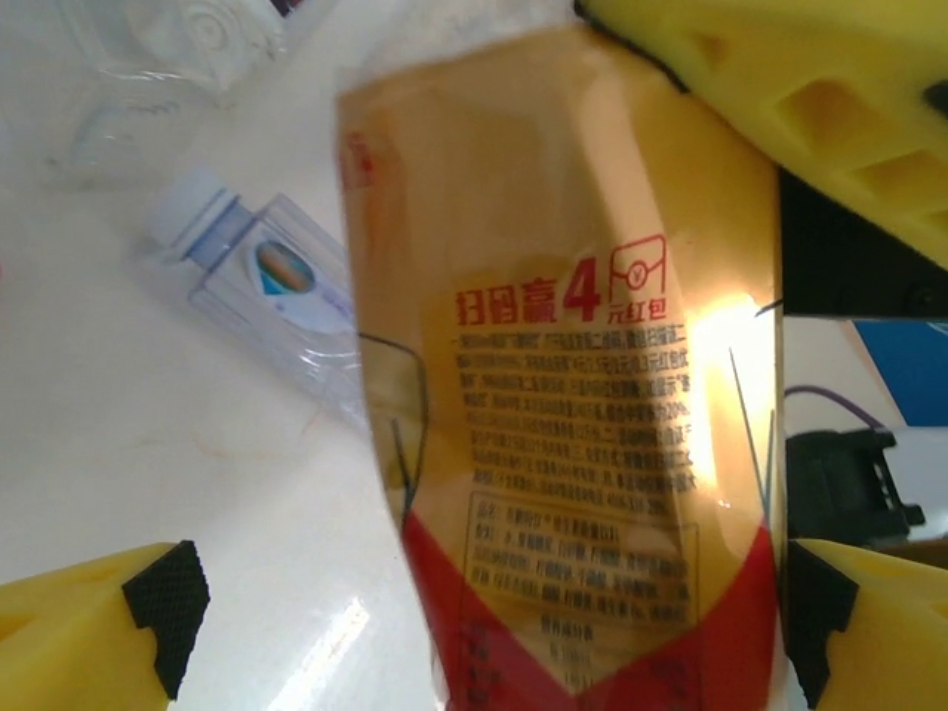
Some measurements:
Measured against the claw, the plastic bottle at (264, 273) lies left.
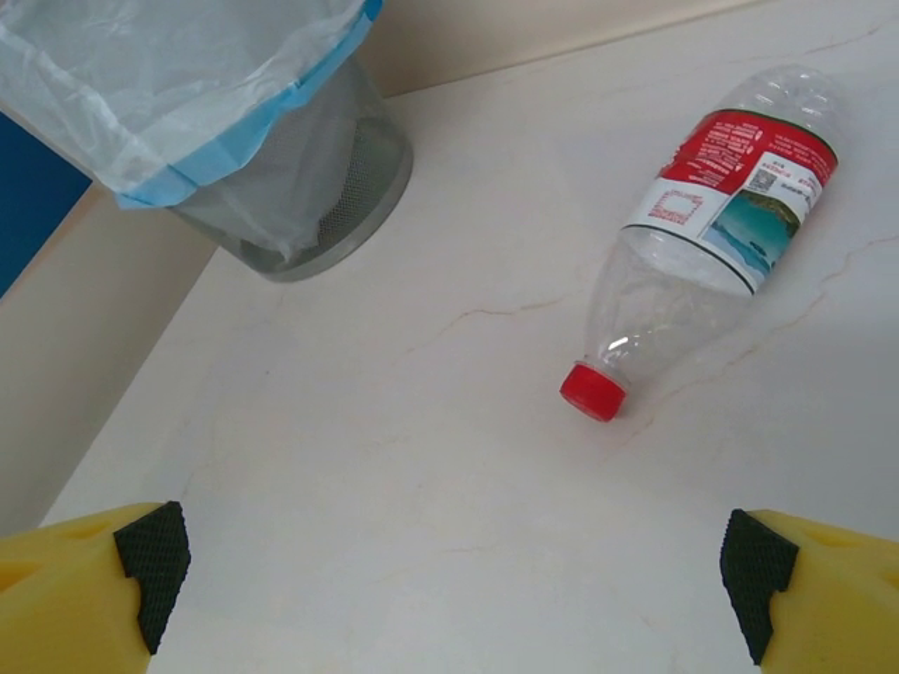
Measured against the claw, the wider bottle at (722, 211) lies right.
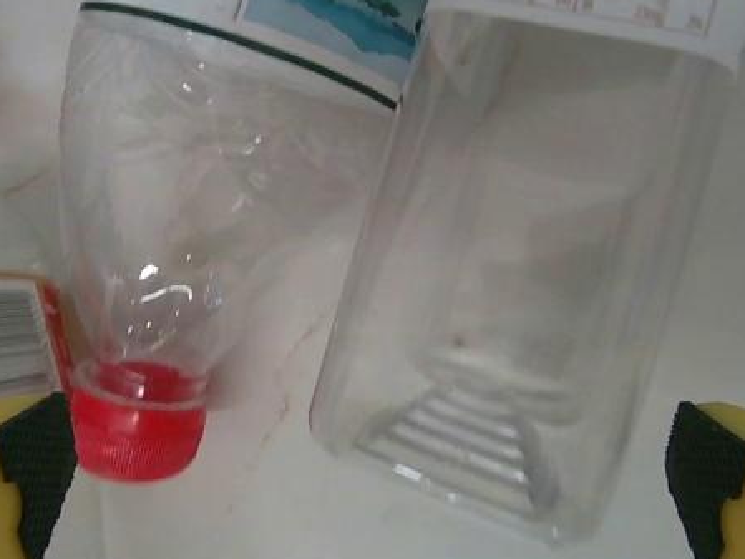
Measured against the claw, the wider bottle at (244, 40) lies left.
